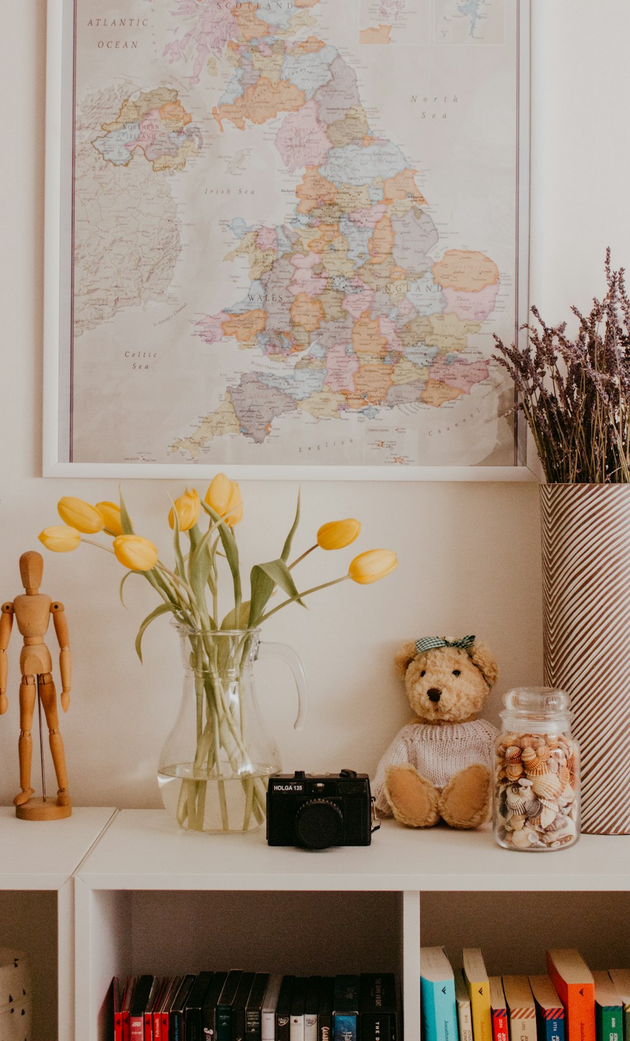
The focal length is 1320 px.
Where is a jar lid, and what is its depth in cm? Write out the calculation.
Position in the image: (537, 700)
Edges: (503, 698), (570, 702)
Size in pixels = √((570 - 503)² + (702 - 698)²) = 67 px
True size ≈ 7.2 cm
Distance = focal length · true size / size in pixels = 1320 · 7.2 / 67 = 141.9 cm
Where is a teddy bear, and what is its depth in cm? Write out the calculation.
Position in the image: (440, 736)
Edges: (429, 826), (452, 640)
Size in pixels = √((452 - 429)² + (826 - 640)²) = 187 px
True size ≈ 21.4 cm
Distance = focal length · true size / size in pixels = 1320 · 21.4 / 187 = 151.1 cm
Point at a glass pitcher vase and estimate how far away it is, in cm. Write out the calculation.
Position in the image: (222, 732)
Edges: (208, 830), (237, 630)
Size in pixels = √((237 - 208)² + (830 - 630)²) = 202 px
True size ≈ 22.1 cm
Distance = focal length · true size / size in pixels = 1320 · 22.1 / 202 = 144.4 cm
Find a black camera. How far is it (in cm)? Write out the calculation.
Position in the image: (320, 810)
Edges: (267, 810), (373, 811)
Size in pixels = √((373 - 267)² + (811 - 810)²) = 106 px
True size ≈ 11.3 cm
Distance = focal length · true size / size in pixels = 1320 · 11.3 / 106 = 140.7 cm
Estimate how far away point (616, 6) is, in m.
1.594
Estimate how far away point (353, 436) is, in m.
1.587
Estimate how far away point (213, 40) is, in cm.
158.3
